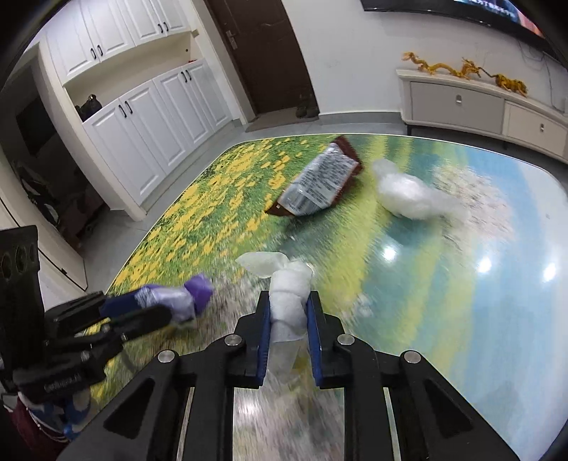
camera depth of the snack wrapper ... 188 millimetres
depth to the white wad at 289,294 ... 111 millimetres
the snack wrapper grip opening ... 42 millimetres
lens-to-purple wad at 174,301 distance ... 133 millimetres
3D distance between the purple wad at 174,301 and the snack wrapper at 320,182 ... 152 millimetres
